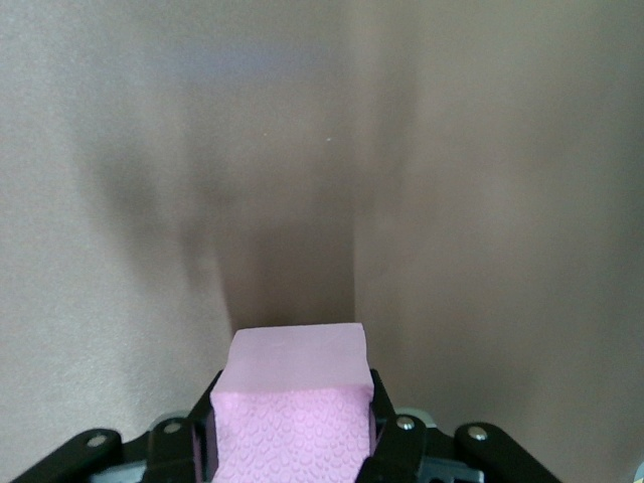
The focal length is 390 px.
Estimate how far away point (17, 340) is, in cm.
15.3
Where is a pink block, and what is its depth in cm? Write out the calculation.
Position in the image: (292, 396)
Edge pixels: (212, 403), (369, 403)
Apparent size = 369 − 212 = 157 px
True size ≈ 5.1 cm
Distance = focal length × true size / apparent size = 390 × 5.1 / 157 = 12.7 cm
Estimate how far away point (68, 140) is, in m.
0.142
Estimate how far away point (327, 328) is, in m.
0.174
